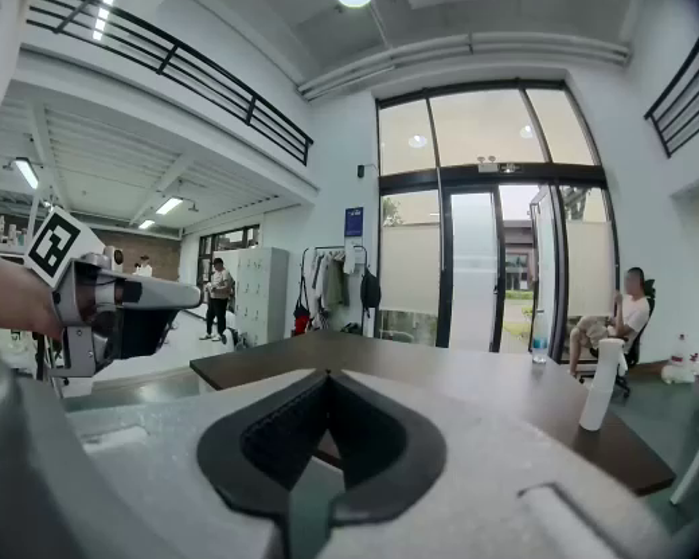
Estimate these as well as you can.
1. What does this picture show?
It shows a wide-angle view from a gripper over a dark table in a bright, high-ceilinged room with a large glass entrance.
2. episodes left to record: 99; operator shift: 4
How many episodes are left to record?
99 episodes
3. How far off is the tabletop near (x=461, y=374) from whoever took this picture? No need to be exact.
0.7 m.
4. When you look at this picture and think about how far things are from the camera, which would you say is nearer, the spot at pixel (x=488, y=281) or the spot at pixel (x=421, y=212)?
The spot at pixel (x=488, y=281).
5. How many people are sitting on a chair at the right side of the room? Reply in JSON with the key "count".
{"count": 1}
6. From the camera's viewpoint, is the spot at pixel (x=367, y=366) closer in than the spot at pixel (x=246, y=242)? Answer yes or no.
Yes.
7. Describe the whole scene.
A gripper with dark jaws points across a dark brown table in a tall, white-walled room, with a second device carrying a black and white marker on the left. Behind the table are lockers, a clothes rack and a big glazed entrance with an open door. One person stands near the lockers and another sits on a chair at the right.
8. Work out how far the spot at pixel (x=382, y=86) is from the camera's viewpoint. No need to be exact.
2.7 m.
